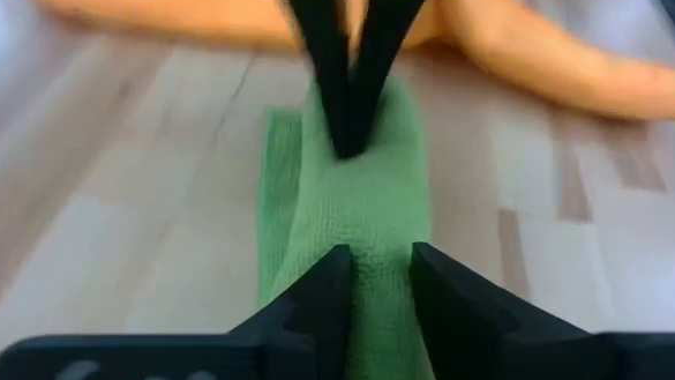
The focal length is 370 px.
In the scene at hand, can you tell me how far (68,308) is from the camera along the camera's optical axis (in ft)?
0.426

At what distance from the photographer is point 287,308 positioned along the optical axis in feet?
0.217

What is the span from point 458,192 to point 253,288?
3.99 inches

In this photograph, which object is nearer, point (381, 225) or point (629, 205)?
point (381, 225)

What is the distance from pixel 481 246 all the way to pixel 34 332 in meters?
0.169

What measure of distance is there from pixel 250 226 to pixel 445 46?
167 millimetres

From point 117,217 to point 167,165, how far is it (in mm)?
31

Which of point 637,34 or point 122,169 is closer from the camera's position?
point 122,169

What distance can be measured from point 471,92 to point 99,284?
0.201 meters

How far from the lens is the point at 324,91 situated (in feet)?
0.407

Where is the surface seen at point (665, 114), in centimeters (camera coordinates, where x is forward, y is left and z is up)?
(18.2, -16.3, 3.7)

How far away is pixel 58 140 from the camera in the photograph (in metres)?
0.173

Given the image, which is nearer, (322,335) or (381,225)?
(322,335)

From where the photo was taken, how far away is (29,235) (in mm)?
146

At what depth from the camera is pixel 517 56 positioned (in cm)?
19.1

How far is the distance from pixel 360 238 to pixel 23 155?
162mm

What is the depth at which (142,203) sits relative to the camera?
0.157m

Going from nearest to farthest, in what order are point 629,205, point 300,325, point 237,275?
point 300,325 → point 237,275 → point 629,205

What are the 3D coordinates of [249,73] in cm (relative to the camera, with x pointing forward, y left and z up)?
(20.5, 4.8, 6.3)

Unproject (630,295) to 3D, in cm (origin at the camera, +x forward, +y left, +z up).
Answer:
(15.3, -12.4, -4.4)

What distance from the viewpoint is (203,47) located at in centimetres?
21.2

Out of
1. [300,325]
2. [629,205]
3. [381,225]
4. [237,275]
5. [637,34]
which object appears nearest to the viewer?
[300,325]

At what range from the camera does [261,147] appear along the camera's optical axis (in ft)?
0.581
